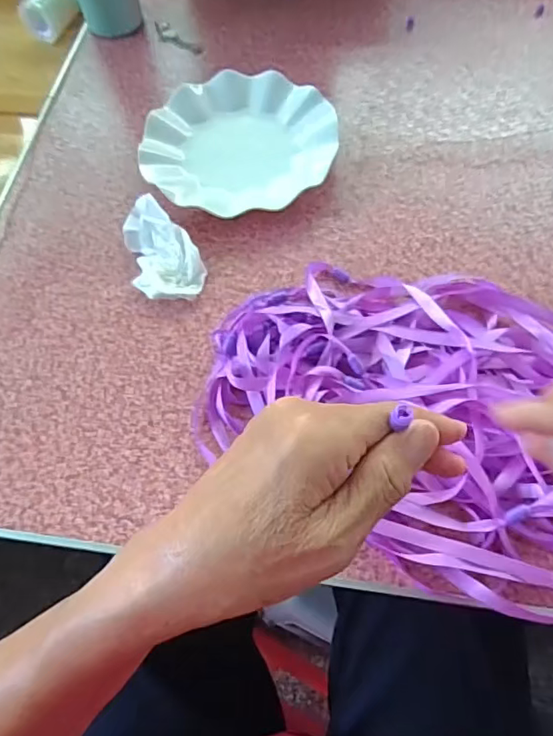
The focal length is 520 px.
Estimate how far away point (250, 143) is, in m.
0.49
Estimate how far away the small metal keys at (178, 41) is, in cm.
61.0
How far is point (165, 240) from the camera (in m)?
0.44
